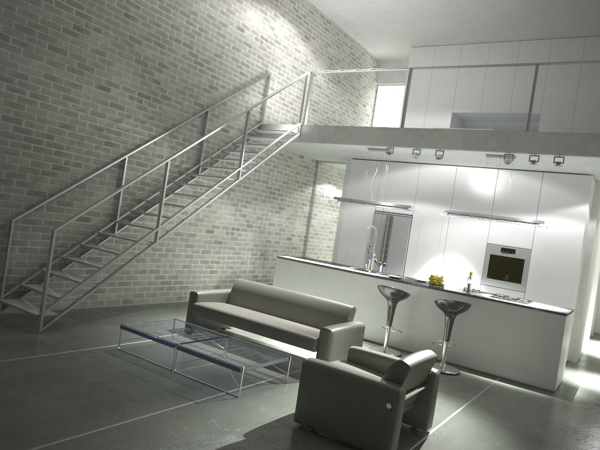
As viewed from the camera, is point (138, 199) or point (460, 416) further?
point (138, 199)

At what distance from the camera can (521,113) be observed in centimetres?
1070

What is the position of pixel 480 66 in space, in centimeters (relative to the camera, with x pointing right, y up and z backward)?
(263, 231, -758)

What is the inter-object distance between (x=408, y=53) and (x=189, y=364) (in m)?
9.82

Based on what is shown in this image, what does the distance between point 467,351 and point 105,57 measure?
6.18m

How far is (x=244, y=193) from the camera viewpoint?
9546 millimetres

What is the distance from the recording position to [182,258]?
333 inches

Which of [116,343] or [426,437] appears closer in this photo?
[426,437]

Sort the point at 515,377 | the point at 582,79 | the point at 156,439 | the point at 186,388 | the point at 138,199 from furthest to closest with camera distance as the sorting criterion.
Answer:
the point at 582,79 > the point at 138,199 > the point at 515,377 > the point at 186,388 > the point at 156,439

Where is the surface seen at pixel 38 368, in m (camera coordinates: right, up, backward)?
(-2.27, -1.25, -4.51)

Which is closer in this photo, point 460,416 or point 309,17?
point 460,416

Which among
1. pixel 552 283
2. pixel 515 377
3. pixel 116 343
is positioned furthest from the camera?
pixel 552 283

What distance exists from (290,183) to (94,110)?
185 inches

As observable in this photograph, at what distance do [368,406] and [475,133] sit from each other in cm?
501

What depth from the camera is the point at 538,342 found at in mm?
6491

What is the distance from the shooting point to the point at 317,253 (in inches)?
444

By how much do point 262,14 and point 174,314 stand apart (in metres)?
5.50

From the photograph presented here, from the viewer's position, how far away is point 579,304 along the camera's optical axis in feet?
27.9

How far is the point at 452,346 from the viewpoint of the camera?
706 cm

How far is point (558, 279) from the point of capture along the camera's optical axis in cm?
813

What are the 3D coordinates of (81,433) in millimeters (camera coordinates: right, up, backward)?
(-1450, -1380, -3442)

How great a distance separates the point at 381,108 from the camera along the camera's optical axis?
43.7 ft

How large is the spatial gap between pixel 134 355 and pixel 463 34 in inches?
364
